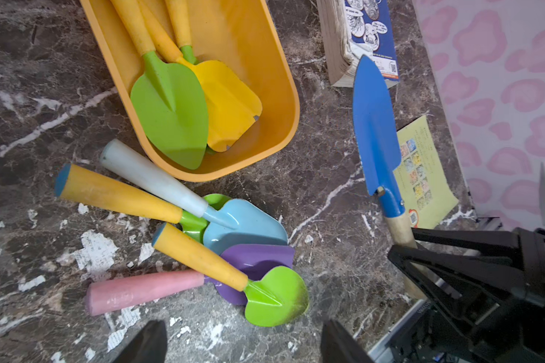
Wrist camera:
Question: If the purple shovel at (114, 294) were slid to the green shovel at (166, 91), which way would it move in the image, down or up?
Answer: up

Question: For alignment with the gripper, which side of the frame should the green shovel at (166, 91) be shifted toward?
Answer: right

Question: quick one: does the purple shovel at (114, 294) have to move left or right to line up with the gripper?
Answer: right

